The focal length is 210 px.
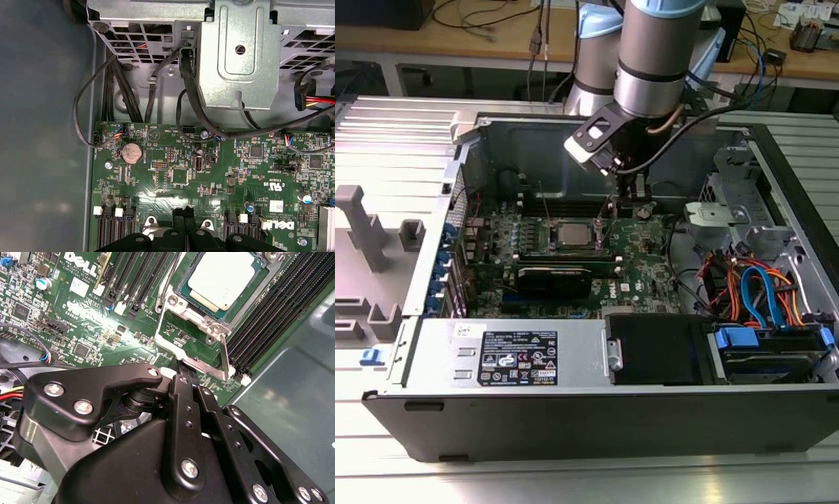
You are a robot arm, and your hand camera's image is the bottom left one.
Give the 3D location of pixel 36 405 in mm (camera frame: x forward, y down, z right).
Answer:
(66, 10, -42)

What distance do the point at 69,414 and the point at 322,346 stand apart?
18.8cm

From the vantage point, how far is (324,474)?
0.406 ft

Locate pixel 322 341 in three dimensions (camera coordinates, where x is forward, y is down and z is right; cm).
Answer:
(16.6, -2.9, 12.7)

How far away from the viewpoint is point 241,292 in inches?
6.71

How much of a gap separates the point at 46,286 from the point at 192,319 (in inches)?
4.80

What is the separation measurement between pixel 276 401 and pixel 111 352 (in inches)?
6.24

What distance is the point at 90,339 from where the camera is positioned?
19.5cm

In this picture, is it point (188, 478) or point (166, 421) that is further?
point (166, 421)

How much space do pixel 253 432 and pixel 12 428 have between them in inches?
8.23

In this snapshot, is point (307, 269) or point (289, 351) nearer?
point (307, 269)

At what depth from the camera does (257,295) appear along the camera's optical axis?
0.583ft

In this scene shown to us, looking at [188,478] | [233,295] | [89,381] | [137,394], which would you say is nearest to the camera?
[188,478]

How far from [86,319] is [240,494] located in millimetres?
177

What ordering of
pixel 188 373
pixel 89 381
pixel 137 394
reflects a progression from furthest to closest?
pixel 188 373, pixel 137 394, pixel 89 381

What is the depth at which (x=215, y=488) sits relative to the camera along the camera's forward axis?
7.0 cm

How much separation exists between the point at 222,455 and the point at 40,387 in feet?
0.237

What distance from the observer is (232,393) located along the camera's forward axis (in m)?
0.231

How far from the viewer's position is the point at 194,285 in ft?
0.545

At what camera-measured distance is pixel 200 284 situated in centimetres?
16.6

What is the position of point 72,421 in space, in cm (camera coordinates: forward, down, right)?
(6.5, 1.4, -3.0)

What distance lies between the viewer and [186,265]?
0.163 metres

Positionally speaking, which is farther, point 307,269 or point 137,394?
point 307,269
